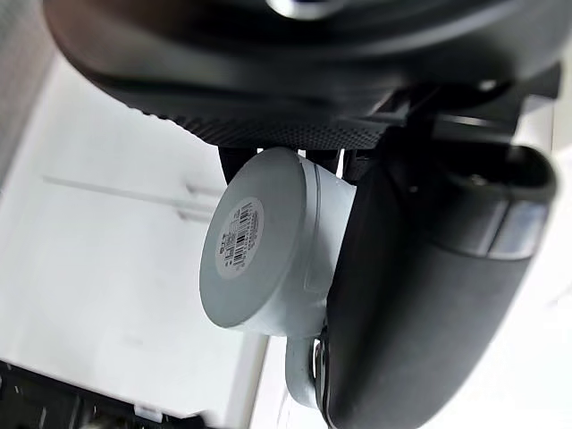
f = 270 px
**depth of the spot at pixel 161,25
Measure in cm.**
roughly 3.8cm

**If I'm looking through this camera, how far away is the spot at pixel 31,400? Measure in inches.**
roughly 20.9in

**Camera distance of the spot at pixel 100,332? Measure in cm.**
roughly 53.9cm

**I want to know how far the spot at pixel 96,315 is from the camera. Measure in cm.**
roughly 54.4cm

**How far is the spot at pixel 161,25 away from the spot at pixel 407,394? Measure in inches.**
roughly 3.0in

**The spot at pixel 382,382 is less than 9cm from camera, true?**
yes

